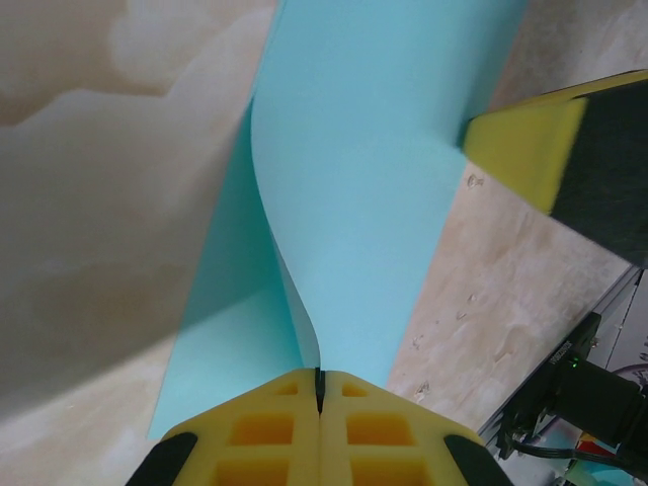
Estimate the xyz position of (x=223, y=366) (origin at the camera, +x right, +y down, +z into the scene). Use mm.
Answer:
(-27, 35, 116)

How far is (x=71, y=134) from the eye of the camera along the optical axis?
0.240ft

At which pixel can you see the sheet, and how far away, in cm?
(365, 152), 12.5 cm

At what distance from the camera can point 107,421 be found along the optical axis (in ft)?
0.321

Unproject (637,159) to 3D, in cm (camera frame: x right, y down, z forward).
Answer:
(9.1, -2.5, 11.2)

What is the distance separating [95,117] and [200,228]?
3.3cm

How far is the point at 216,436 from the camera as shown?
0.063m

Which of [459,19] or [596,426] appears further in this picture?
[596,426]

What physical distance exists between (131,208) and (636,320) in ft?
2.485

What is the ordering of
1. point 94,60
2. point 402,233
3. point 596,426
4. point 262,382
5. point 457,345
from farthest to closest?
point 596,426 → point 457,345 → point 402,233 → point 262,382 → point 94,60

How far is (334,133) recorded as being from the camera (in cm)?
11.4

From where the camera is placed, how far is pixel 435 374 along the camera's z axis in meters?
0.218

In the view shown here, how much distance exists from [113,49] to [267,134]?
1.50 inches

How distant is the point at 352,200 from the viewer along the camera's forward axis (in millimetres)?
129

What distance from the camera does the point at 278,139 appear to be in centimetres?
10.3

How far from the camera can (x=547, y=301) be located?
0.313 meters

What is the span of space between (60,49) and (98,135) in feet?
0.050
